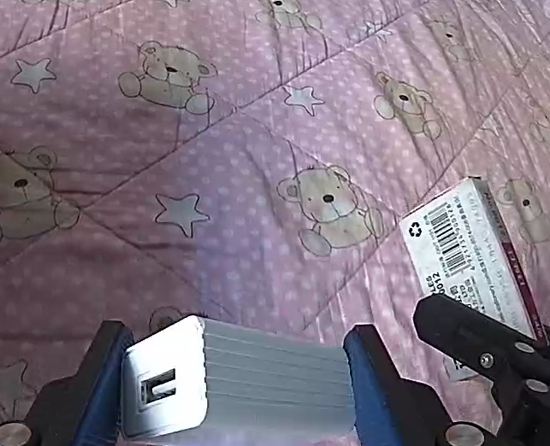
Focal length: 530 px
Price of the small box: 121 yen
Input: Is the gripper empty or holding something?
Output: It is holding a white object between its jaws.
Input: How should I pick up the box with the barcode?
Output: Grip it gently by its sides so the thin card isn't crushed.
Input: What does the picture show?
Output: A gripper holds a white ridged object with a slot in its end, above a pink quilt printed with bears and stars, with a small barcoded box on the right.
Input: Find the distance between the quilt at pixel (239, 98) and the camera. (Unit: m) Leave out the unit.
Output: 0.333
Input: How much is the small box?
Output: The small box costs 121 yen.
